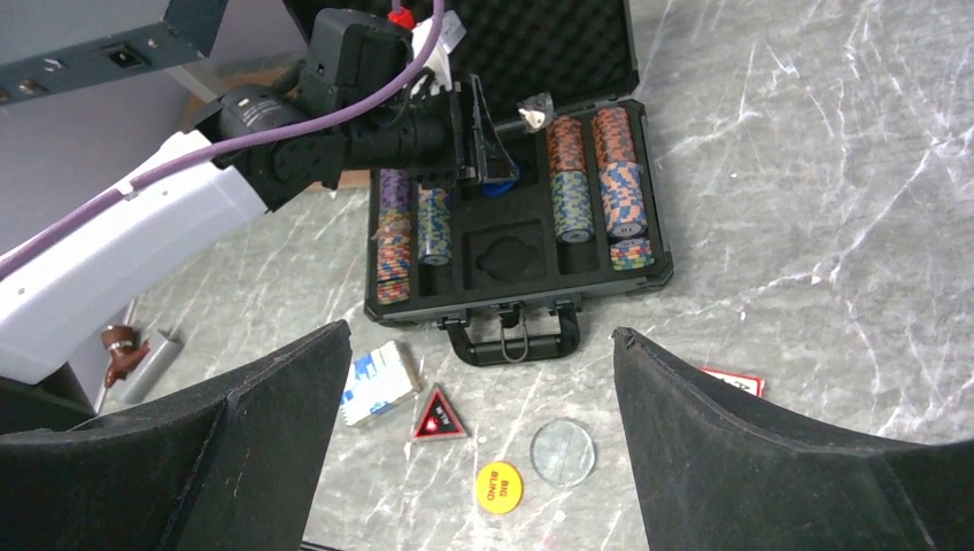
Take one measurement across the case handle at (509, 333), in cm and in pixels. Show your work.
Physical size ≈ 6.0 cm
Edges: (506, 308), (513, 362)
Apparent size = √((513 - 506)² + (362 - 308)²) = 54 px
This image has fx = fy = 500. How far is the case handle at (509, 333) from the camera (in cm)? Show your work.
Distance = focal length × physical size / apparent size = 500 × 6.0 / 54 = 55.6 cm
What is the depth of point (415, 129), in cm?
43.3
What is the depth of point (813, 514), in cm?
5.5
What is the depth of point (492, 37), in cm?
53.0
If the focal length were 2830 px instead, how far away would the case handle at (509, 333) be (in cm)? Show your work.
Distance = focal length × physical size / apparent size = 2830 × 6.0 / 54 = 314.4 cm
